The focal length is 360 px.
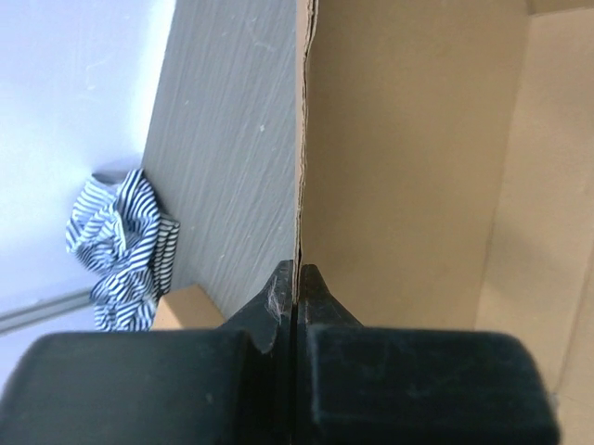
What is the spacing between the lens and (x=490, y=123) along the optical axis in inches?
9.44

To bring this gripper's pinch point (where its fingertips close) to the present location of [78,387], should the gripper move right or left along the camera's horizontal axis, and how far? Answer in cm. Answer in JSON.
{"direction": "left", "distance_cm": 1.7}

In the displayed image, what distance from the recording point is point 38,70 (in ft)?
1.425

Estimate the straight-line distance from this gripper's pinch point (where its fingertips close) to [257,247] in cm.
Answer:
30.0

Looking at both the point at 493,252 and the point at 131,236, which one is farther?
the point at 131,236

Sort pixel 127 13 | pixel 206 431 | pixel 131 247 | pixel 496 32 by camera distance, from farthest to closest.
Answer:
pixel 131 247, pixel 127 13, pixel 496 32, pixel 206 431

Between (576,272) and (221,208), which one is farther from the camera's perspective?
(221,208)

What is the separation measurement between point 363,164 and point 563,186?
0.490 ft

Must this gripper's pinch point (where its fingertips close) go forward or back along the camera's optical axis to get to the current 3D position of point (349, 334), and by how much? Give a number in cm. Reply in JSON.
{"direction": "back", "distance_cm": 11.5}

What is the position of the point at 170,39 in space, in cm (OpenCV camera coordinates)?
(-17.0, -24.7, 48.1)

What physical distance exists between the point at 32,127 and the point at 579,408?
0.638m

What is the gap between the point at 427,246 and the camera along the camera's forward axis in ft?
0.765

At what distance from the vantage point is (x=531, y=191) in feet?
0.818

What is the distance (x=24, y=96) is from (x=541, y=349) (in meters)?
0.598

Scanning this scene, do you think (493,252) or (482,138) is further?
(493,252)

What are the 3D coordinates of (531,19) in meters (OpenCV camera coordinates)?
(0.151, -0.133, 0.232)

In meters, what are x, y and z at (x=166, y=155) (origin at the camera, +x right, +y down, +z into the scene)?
(-0.195, -0.103, 0.539)

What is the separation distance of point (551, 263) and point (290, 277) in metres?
0.219

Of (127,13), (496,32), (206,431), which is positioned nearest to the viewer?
(206,431)

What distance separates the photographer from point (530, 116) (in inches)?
9.50

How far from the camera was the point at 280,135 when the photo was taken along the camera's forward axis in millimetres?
387

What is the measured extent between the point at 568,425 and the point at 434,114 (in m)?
0.240

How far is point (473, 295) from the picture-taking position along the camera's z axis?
280 millimetres

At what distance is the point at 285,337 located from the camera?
0.078 m

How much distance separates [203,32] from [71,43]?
0.533ft

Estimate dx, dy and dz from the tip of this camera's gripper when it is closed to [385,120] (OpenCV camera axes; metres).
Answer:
(0.048, -0.071, 0.040)

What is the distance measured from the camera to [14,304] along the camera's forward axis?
63.3 centimetres
